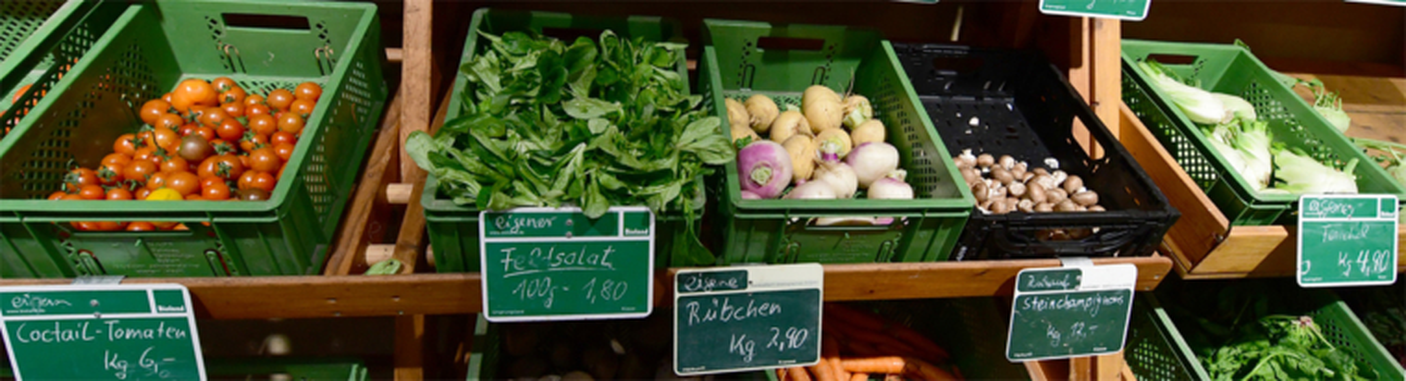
estimated width of the wooden slat at (367,196) ... 0.06 meters
length of the chalkboard price sign at (567,263) ... 0.23 meters
the wooden slat at (367,196) observed depth ... 1.53 meters
